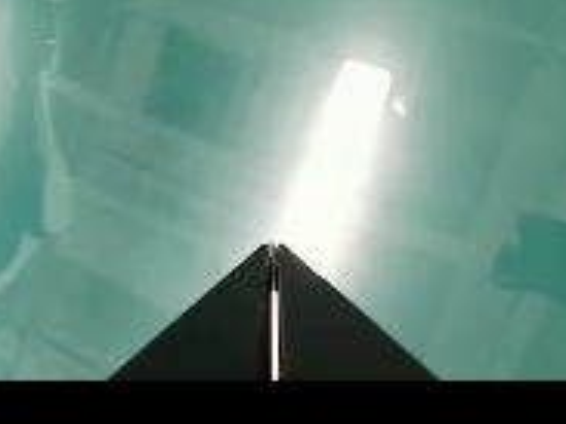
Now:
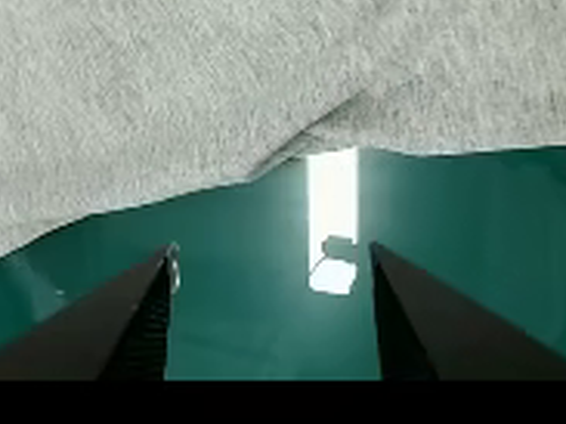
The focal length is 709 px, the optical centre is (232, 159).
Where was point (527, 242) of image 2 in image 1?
out of view
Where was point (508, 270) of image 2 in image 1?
out of view
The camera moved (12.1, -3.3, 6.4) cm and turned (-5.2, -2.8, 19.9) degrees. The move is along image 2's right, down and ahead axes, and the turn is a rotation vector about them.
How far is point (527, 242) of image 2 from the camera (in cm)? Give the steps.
Match in image 1: out of view, so can't triangulate
Estimated depth ≈ 25.4 cm
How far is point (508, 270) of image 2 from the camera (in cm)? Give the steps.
Match in image 1: out of view, so can't triangulate
Estimated depth ≈ 25.9 cm
